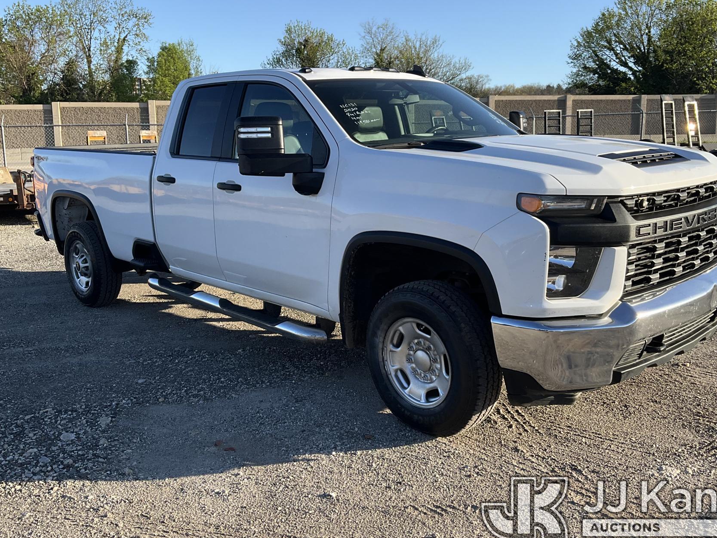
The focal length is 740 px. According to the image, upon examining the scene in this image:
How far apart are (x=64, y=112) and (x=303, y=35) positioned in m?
24.6

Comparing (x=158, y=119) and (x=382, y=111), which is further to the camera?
(x=158, y=119)

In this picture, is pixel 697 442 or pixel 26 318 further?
pixel 26 318

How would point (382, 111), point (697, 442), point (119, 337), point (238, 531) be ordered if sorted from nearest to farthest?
point (238, 531), point (697, 442), point (382, 111), point (119, 337)

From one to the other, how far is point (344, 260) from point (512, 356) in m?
1.22

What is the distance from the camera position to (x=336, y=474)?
381 centimetres

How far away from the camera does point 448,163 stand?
3.82 meters

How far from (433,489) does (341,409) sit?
111 cm

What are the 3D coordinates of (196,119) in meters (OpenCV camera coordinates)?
(-1.26, -1.17, 5.74)

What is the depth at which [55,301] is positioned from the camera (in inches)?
299

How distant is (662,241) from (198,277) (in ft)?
11.4

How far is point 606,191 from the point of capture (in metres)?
3.49

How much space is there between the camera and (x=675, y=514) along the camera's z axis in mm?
3339

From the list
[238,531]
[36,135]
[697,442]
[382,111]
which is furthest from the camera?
[36,135]

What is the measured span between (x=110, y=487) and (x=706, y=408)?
340 centimetres

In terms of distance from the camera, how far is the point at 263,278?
506 centimetres

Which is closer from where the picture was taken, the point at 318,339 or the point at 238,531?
the point at 238,531

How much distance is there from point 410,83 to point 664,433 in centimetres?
291

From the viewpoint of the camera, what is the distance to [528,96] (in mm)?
39689

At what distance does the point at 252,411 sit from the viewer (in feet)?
15.1

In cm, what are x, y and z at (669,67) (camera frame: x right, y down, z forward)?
(2160, -1399, 5066)

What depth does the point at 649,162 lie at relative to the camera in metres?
3.92

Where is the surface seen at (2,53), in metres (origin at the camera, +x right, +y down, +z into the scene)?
(-25.75, -15.57, 53.28)
